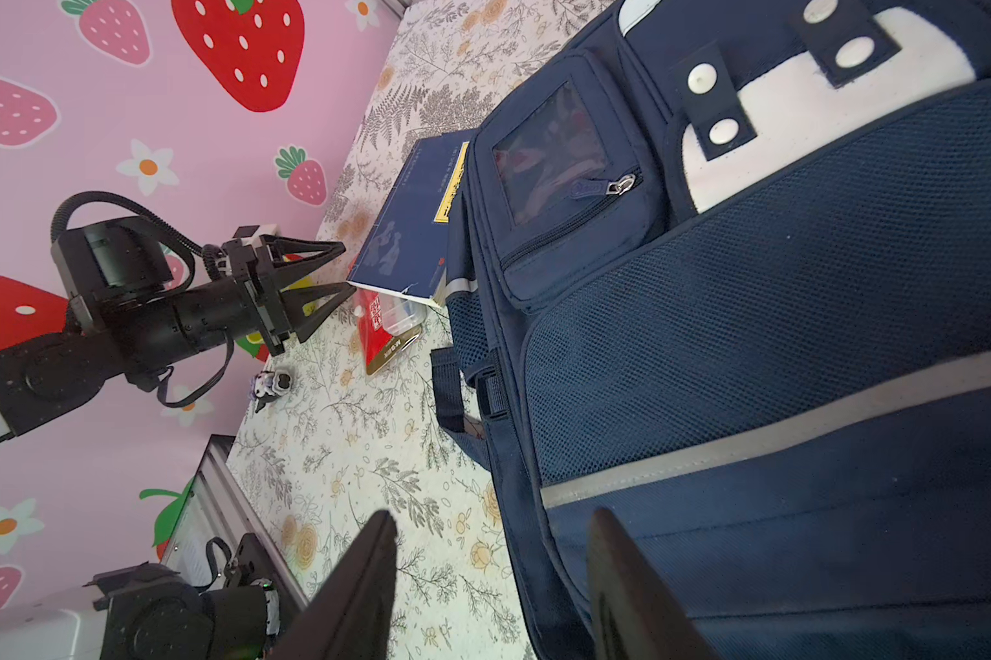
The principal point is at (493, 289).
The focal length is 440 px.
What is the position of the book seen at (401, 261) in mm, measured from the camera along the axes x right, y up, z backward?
(-91, 25, -443)
